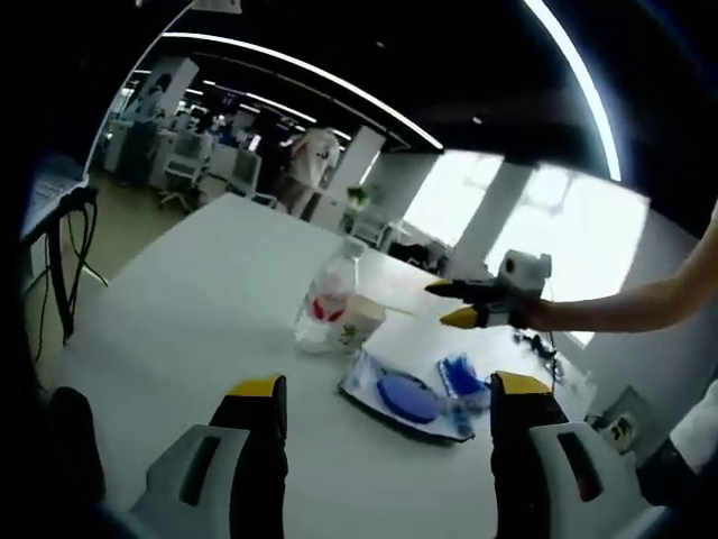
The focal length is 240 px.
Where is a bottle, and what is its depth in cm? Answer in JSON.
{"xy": [334, 283], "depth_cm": 29.6}
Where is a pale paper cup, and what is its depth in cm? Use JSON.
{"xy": [365, 314], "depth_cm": 35.3}
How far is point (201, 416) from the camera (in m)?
0.15
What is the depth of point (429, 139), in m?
3.97
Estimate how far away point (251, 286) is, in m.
0.39
